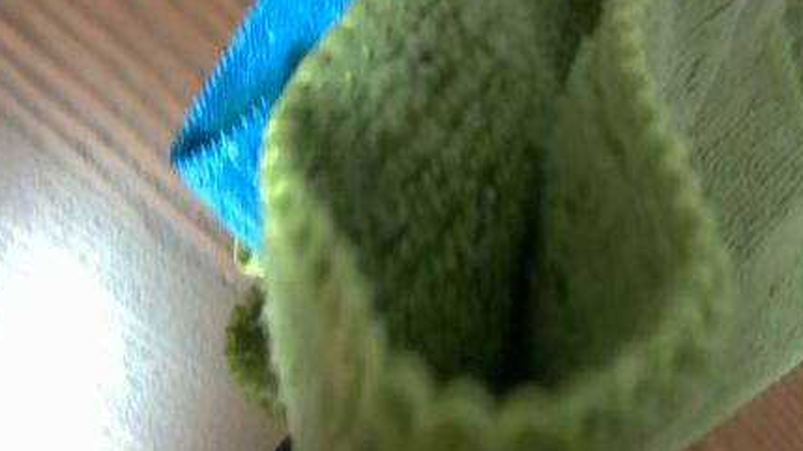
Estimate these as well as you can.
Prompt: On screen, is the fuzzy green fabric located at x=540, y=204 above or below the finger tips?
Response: Above.

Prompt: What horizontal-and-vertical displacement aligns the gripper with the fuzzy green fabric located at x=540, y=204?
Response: Right 1.9cm, then up 3.8cm.

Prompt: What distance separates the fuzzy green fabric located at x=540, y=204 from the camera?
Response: 7.7cm.

